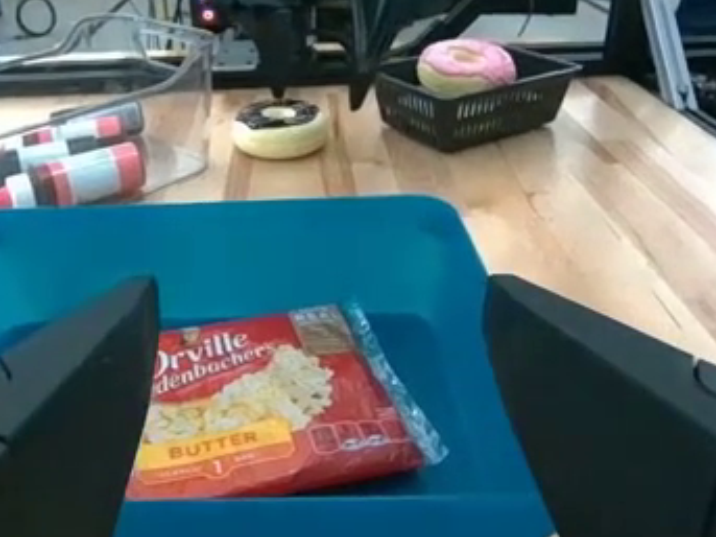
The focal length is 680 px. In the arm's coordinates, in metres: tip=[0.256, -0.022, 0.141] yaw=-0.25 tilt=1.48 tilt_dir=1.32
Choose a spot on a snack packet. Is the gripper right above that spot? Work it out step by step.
Snack packet: at (284, 414)
Going straight down, the gripper lands: below the image
Gap right in the image ≈ -0.009 m
Gap up in the image ≈ 0.121 m
Image right, in the arm's axes = (cos(yaw), sin(yaw)) = (cos(-0.25), sin(-0.25)) = (0.969, -0.247)
Image up, in the arm's axes = (-sin(yaw), cos(yaw)) = (0.247, 0.969)
Move = gap right × image right + gap up × image up = -0.009 × (0.969, -0.247) + 0.121 × (0.247, 0.969) = (0.021, 0.119) m
Target = tip + move = (0.256, -0.022) + (0.021, 0.119) = (0.277, 0.097) m
Distance to move = √(0.021² + 0.119²) = 0.121 m
Lined up (within 0.02 m)? 0.121 ≥ 0.02, so no
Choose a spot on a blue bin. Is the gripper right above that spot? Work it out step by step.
Blue bin: at (243, 258)
Going straight down, the gripper lands: below the image
Gap right in the image ≈ -0.029 m
Gap up in the image ≈ 0.214 m
Image right, in the arm's axes = (cos(yaw), sin(yaw)) = (cos(-0.25), sin(-0.25)) = (0.969, -0.247)
Image up, in the arm's axes = (-sin(yaw), cos(yaw)) = (0.247, 0.969)
Move = gap right × image right + gap up × image up = -0.029 × (0.969, -0.247) + 0.214 × (0.247, 0.969) = (0.025, 0.215) m
Target = tip + move = (0.256, -0.022) + (0.025, 0.215) = (0.281, 0.193) m
Distance to move = √(0.025² + 0.215²) = 0.216 m
Lined up (within 0.02 m)? 0.216 ≥ 0.02, so no
